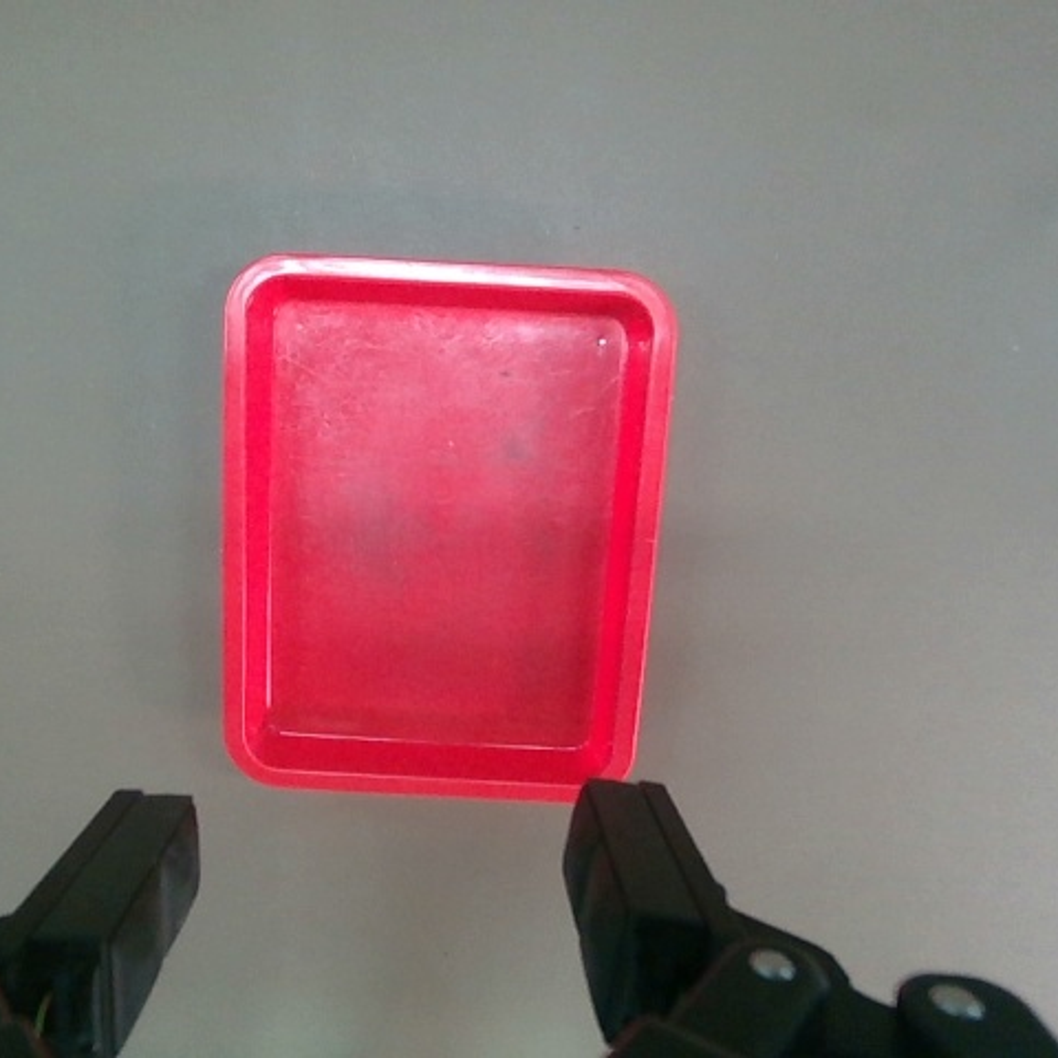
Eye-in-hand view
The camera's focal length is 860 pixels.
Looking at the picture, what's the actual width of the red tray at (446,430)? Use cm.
Approximately 26.3 cm

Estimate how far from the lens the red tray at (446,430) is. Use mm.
Approximately 536 mm

